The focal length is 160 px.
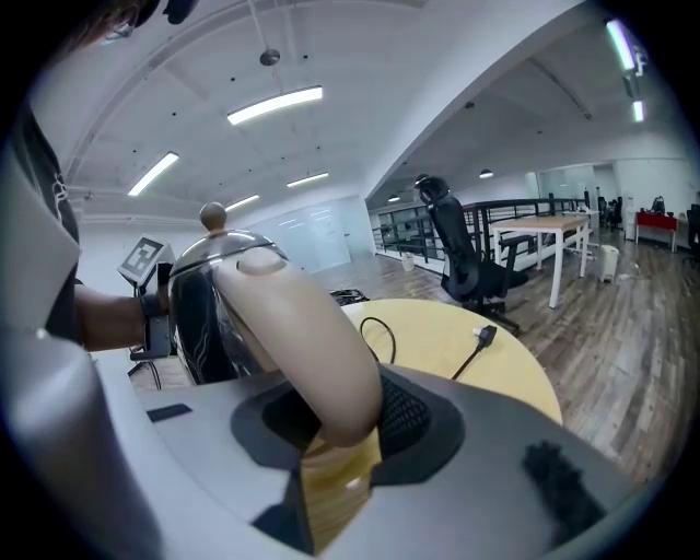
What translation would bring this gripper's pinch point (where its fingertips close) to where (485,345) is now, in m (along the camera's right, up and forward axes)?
(0.223, -0.053, 0.108)

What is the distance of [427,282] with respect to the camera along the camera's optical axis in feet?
7.933

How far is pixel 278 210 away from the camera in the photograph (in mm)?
5024

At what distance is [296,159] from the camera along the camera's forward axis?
4.226m

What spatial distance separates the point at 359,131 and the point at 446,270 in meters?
4.465

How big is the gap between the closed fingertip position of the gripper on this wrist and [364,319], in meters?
0.321

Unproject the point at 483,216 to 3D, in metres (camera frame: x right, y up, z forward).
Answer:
(1.518, 0.739, 1.534)

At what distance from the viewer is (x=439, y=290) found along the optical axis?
6.763 feet

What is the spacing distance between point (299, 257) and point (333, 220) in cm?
172.2

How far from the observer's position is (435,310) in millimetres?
373

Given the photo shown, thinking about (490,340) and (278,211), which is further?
(278,211)

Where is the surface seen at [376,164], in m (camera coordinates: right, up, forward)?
(0.622, 2.919, 3.649)

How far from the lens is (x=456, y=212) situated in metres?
0.771

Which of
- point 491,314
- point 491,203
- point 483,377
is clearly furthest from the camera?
point 491,203

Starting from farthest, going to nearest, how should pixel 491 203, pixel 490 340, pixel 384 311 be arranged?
pixel 491 203 → pixel 384 311 → pixel 490 340

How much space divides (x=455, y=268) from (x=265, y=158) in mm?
5234

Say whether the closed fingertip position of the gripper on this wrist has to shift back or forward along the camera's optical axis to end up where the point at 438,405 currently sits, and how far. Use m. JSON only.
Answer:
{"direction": "back", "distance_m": 0.046}

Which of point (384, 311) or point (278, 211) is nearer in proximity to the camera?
point (384, 311)

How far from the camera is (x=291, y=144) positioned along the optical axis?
3443 millimetres

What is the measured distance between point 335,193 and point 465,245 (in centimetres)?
520.2

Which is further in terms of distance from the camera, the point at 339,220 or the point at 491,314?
the point at 339,220

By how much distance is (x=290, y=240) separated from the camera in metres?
5.324

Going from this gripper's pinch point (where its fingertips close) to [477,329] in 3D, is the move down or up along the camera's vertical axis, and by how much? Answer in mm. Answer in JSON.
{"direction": "down", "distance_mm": 33}

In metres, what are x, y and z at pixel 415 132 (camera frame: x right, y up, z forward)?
(0.944, 2.212, 1.899)

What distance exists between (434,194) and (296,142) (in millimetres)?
4364

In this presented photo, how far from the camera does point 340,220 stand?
5390 mm

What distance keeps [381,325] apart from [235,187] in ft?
21.688
